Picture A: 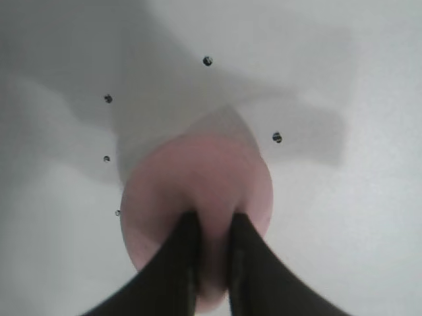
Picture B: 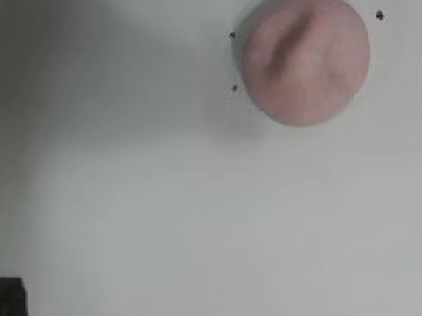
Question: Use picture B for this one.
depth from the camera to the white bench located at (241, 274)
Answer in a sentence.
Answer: It's roughly 289 millimeters from the lens.

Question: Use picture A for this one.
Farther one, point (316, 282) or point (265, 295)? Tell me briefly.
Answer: Looks like point (316, 282).

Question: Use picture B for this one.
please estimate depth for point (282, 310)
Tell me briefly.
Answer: Looks like 287 millimeters.

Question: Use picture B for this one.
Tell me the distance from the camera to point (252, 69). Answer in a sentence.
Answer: It's 270 millimeters away.

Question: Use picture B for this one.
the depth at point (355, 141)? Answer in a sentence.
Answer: The camera is 276 millimeters from point (355, 141).

